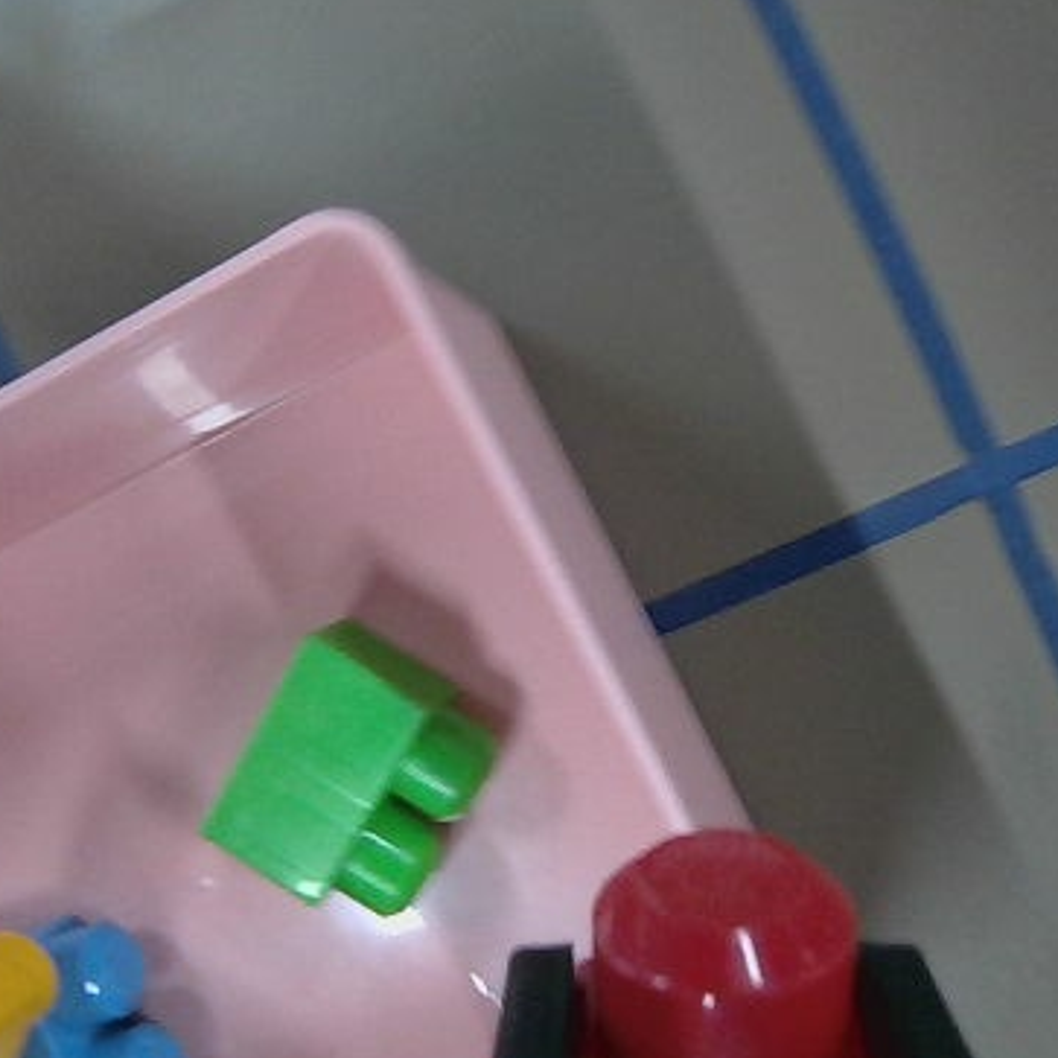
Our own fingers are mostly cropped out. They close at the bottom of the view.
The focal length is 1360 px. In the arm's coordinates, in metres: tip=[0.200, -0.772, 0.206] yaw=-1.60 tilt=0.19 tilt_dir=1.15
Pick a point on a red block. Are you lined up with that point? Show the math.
Red block: pixel (730, 998)
Going straight down, the gripper lands at: (714, 1030)
Offset right in the picture: about 0.005 m
Offset up in the picture: about 0.015 m
Picture right, in the arm's axes = (cos(yaw), sin(yaw)) = (cos(-1.60), sin(-1.60)) = (-0.029, -1.000)
Picture up, in the arm's axes = (-sin(yaw), cos(yaw)) = (1.000, -0.029)
Move = offset right * picture right + offset up * picture up = 0.005 * (-0.029, -1.000) + 0.015 * (1.000, -0.029) = (0.015, -0.005) m
Target = tip + move = (0.200, -0.772) + (0.015, -0.005) = (0.215, -0.777) m
Length of the move = sqrt(0.015^2 + (-0.005)^2) = 0.016 m
Lined up (within 0.02 m)? 0.016 < 0.02, so yes
